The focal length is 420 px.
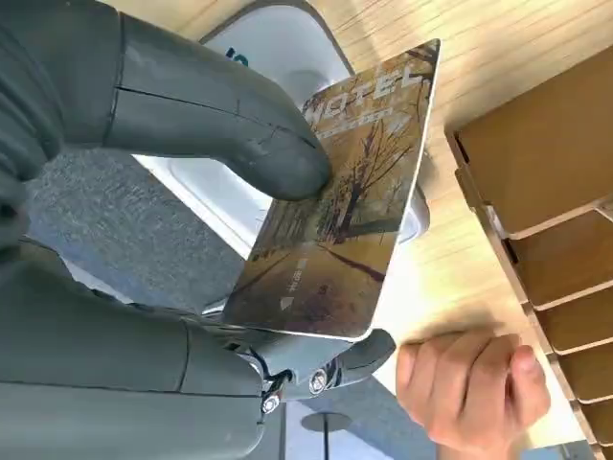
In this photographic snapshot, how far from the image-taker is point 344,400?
7.466 ft

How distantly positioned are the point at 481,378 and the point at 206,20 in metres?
0.268

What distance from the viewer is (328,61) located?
0.161m

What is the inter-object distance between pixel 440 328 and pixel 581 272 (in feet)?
0.580

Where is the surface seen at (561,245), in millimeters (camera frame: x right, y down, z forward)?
(100, 6, 160)

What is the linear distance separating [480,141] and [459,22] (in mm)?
49

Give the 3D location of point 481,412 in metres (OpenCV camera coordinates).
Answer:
(0.118, 0.123, 0.276)

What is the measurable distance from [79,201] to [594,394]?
131.2cm

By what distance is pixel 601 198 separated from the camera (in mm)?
132

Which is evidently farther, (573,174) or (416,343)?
(416,343)

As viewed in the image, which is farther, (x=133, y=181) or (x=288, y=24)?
(x=133, y=181)

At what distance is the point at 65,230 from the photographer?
129.1 centimetres

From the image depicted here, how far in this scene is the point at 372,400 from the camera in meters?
2.289

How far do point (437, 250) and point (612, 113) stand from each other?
0.403ft

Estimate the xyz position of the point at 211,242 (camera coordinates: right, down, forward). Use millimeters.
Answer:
(-309, 42, 1349)

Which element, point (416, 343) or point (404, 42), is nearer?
point (404, 42)

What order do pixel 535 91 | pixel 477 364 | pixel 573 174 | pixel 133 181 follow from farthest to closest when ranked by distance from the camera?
pixel 133 181, pixel 477 364, pixel 535 91, pixel 573 174

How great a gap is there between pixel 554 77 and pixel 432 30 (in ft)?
0.195

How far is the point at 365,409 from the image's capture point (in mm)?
2387

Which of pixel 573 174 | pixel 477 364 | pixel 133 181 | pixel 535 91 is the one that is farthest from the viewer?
pixel 133 181

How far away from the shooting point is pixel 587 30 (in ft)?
0.539

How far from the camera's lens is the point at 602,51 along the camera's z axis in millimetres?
169

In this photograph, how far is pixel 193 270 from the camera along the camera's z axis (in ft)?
4.756
